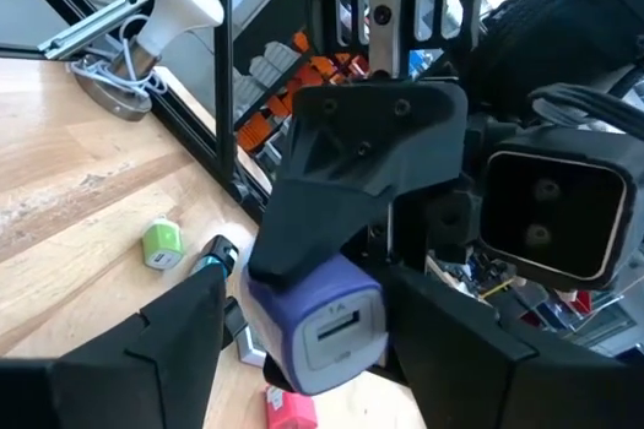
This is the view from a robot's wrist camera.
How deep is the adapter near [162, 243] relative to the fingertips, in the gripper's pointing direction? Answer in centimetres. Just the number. 22
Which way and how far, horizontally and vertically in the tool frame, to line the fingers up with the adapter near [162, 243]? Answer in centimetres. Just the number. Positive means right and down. -10, 9
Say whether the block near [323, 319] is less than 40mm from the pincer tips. yep
